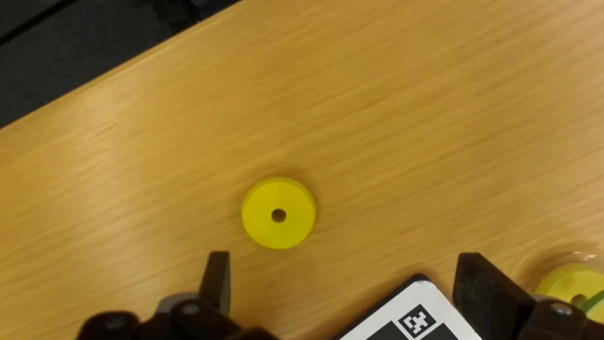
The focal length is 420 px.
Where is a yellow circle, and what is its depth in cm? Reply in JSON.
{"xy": [264, 213], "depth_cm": 20.4}
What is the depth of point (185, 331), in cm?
10.6
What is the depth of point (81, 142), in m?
0.21
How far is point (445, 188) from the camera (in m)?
0.21
